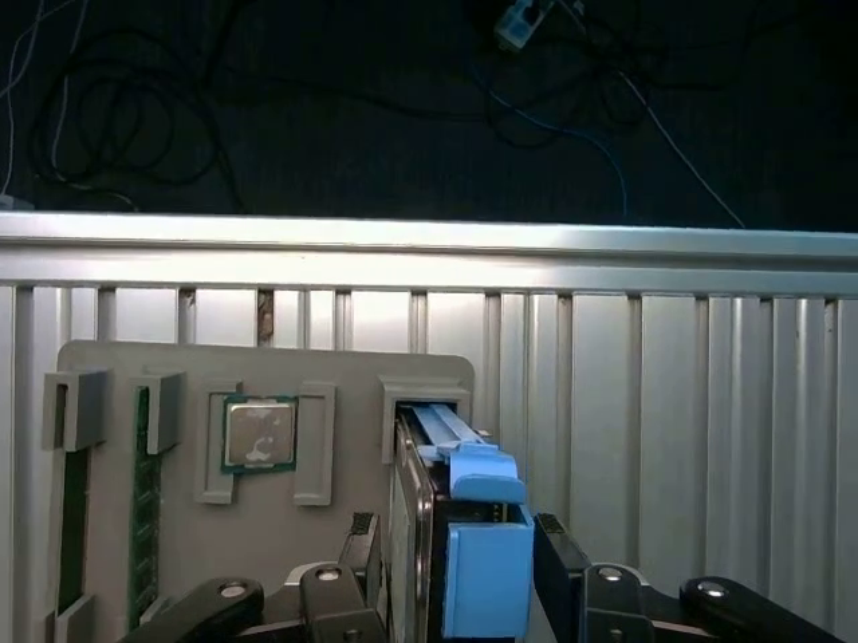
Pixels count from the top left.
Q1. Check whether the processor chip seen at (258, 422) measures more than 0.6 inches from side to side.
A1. yes

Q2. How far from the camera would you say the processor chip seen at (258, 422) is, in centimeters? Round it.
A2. 26

